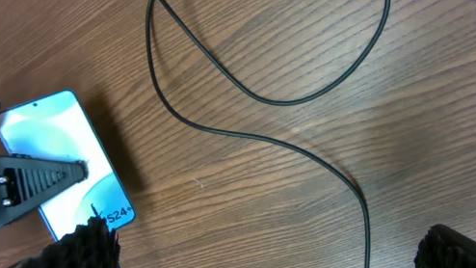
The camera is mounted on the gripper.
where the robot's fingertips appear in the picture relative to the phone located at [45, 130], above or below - below
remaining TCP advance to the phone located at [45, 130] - 20.9 centimetres
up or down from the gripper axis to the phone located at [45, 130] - down
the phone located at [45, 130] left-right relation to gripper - left
